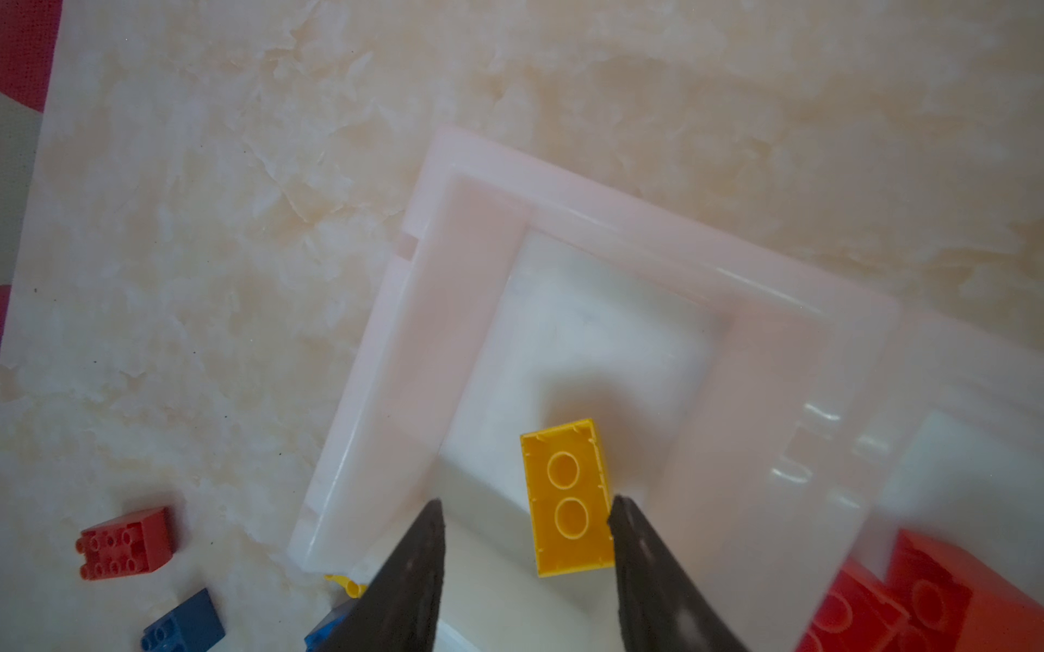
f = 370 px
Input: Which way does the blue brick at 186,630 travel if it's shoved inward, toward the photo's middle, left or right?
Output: Right
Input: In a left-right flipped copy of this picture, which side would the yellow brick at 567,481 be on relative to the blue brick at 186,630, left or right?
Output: Left
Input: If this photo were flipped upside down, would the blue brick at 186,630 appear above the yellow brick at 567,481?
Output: Yes
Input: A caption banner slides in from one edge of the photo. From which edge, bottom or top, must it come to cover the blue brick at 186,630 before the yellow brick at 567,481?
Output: Bottom
